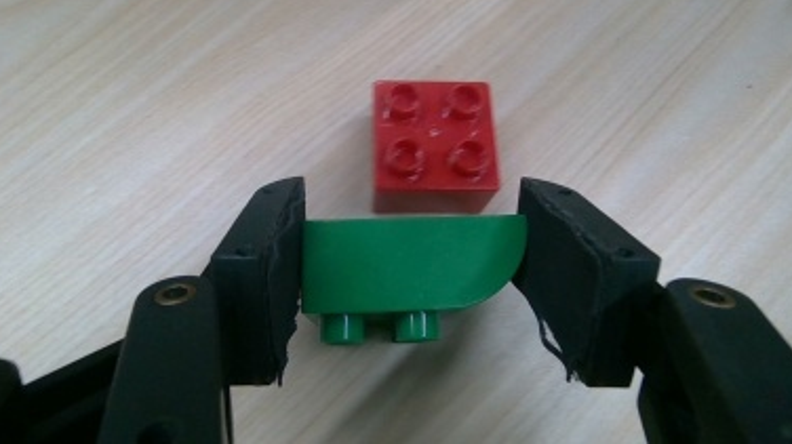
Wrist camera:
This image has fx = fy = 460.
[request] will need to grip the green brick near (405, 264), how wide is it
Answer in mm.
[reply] Approximately 24mm.
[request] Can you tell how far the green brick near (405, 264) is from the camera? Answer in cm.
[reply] Approximately 8.7cm.
